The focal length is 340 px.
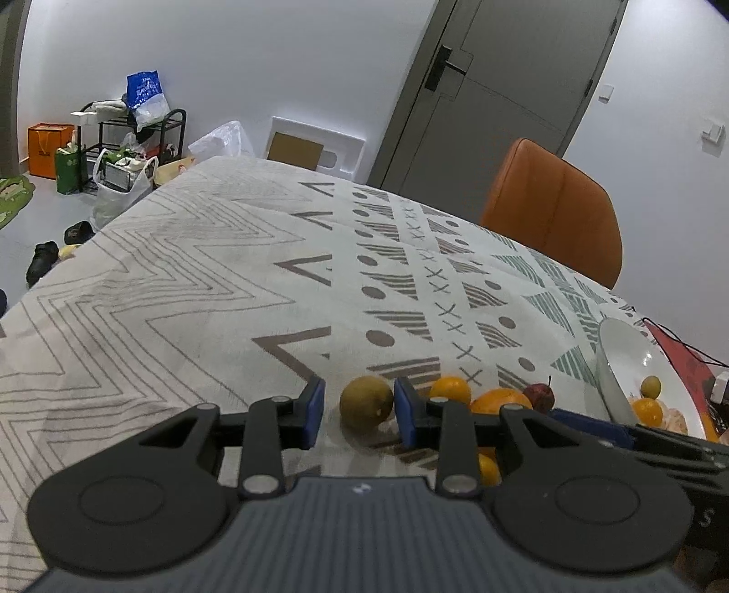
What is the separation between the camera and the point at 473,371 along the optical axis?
0.214 meters

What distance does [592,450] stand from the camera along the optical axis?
6.0 cm

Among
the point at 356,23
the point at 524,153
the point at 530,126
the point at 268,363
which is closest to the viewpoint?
the point at 268,363

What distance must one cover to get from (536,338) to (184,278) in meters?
0.288

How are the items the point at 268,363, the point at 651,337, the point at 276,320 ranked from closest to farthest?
1. the point at 268,363
2. the point at 276,320
3. the point at 651,337

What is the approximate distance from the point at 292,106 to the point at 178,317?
5.030 feet

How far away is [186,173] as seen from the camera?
315 mm

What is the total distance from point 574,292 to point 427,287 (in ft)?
0.864

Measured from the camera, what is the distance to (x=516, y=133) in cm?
139.3

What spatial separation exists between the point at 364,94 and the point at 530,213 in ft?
3.520

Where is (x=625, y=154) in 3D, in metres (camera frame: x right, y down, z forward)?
(1.107, -0.626, 0.990)

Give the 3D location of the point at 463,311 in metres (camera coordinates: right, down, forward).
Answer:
(0.083, 0.005, 0.268)

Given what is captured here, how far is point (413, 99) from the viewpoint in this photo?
133.6cm

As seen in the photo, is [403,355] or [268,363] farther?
[403,355]

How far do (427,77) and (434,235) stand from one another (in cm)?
132.0

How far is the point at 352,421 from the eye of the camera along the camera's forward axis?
15.2 centimetres

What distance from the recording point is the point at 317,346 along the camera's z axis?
0.622 feet

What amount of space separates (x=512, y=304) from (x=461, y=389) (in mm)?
158

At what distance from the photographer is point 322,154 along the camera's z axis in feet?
4.913

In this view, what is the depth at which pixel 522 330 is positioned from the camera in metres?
0.278

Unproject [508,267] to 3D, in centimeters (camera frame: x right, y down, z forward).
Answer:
(17.4, -4.3, 37.2)

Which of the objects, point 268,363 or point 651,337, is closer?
point 268,363

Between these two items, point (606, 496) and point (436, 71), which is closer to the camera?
point (606, 496)
